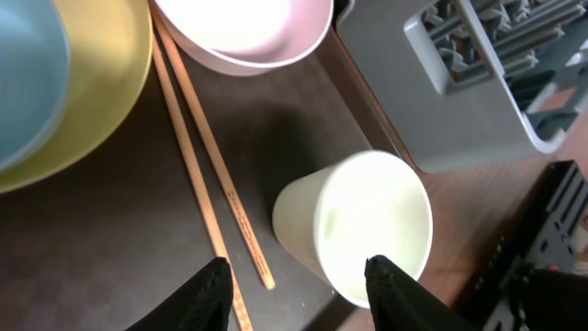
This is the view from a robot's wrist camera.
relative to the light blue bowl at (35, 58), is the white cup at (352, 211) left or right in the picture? Right.
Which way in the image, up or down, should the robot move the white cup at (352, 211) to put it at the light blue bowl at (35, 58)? Up.
